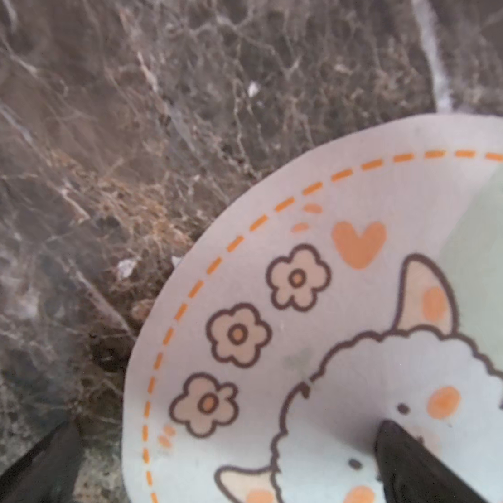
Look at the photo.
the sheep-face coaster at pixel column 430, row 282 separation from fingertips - 72 mm
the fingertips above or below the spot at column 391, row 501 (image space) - above
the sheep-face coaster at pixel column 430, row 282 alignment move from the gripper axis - right: 53 mm; up: 47 mm
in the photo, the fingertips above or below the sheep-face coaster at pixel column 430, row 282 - below
